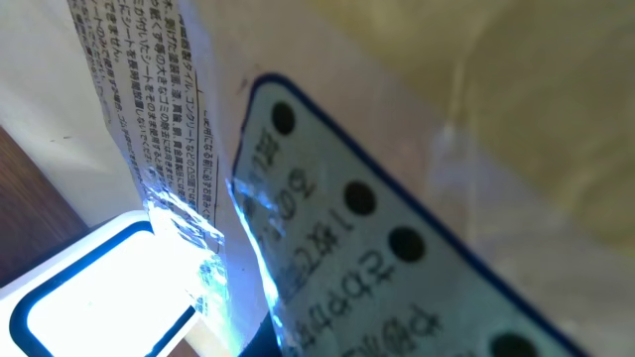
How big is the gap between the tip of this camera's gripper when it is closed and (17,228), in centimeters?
23.8

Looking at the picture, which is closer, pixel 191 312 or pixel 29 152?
pixel 191 312

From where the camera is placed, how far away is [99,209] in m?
0.260

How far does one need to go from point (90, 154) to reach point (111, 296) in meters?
0.115

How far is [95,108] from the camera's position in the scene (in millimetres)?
225

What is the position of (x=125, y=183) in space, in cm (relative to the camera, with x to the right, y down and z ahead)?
(-14.7, 0.5, 24.9)

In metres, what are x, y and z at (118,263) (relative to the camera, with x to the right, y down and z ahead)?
(-0.117, 0.051, 0.190)

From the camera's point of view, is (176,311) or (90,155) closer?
(176,311)

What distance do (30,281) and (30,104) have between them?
14.1 centimetres

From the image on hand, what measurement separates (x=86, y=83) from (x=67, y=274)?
0.421 ft

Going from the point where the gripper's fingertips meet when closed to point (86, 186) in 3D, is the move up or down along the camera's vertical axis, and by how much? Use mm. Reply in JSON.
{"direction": "up", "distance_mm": 27}

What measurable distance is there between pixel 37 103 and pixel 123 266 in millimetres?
139

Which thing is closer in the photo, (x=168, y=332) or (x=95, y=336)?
(x=95, y=336)

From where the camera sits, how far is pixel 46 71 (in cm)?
21.7

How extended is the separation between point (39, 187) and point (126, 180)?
63 mm

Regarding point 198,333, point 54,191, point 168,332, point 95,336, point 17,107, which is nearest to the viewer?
point 95,336

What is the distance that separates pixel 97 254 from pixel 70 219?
0.332ft

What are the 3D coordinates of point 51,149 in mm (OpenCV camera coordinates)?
(-199, -21, 241)

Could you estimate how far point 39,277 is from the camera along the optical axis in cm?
15.9

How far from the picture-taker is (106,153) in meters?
0.239

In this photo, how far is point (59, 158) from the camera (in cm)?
24.4

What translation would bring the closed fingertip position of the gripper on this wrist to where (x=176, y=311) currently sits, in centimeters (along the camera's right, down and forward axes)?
(-9.2, 5.4, 11.7)

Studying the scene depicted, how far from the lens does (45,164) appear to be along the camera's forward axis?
0.246 metres

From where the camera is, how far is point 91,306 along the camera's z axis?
0.571 feet

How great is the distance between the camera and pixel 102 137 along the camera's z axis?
9.23 inches

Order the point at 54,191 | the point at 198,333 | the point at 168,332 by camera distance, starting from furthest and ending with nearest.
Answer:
the point at 198,333 → the point at 54,191 → the point at 168,332
